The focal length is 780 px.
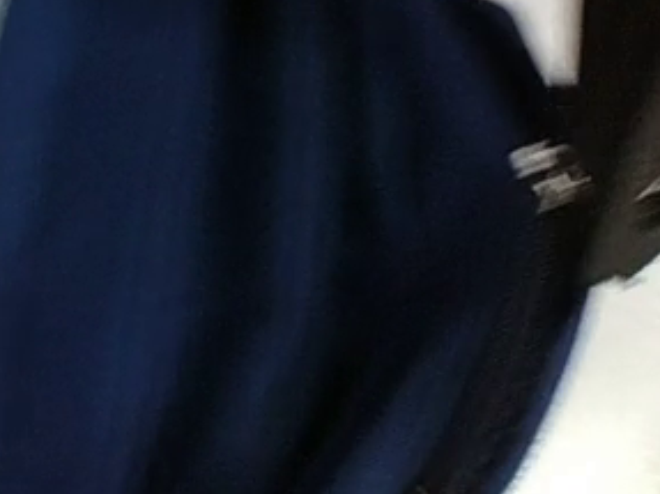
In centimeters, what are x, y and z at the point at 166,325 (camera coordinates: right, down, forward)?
(-3.7, 1.8, 17.5)

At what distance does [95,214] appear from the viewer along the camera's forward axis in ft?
0.577

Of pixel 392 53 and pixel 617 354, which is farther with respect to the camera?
pixel 617 354

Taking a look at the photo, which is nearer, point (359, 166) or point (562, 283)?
point (562, 283)

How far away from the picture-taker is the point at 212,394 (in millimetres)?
176

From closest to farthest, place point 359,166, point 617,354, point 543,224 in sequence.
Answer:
point 543,224 → point 359,166 → point 617,354

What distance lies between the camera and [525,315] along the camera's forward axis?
0.541 feet

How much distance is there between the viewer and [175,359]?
0.175 meters

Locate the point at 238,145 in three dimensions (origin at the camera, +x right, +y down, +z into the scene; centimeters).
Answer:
(-2.2, -2.5, 19.0)

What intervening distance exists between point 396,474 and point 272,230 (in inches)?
2.48

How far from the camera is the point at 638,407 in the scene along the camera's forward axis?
233mm

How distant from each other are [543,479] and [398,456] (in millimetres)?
84

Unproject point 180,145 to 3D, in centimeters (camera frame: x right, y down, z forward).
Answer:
(-3.6, -2.4, 18.4)

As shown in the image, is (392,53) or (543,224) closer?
(543,224)

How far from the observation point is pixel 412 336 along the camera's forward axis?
0.173 meters

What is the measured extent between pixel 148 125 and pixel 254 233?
3.6 centimetres

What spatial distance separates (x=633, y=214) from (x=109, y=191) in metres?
0.116

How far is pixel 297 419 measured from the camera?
17.9 centimetres

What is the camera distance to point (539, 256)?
165 millimetres

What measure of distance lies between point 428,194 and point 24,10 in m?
0.111

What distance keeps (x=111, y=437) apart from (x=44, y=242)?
1.88 inches

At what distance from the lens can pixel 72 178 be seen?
0.580 ft

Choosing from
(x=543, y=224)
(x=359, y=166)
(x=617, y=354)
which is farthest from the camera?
(x=617, y=354)
